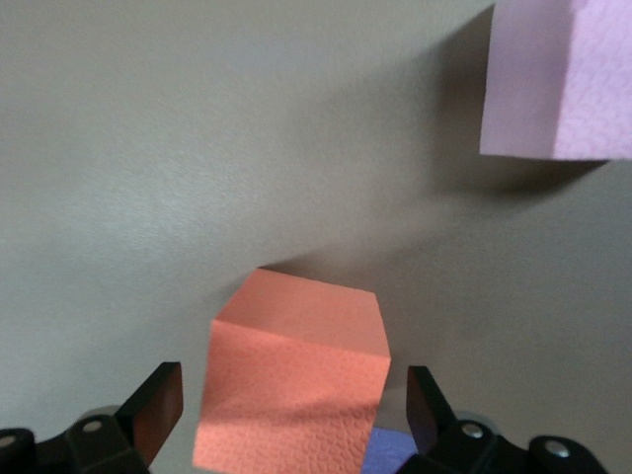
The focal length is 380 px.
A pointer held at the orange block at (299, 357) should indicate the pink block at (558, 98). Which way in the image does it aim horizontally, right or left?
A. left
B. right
B
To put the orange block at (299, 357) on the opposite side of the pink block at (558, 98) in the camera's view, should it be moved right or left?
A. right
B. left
A
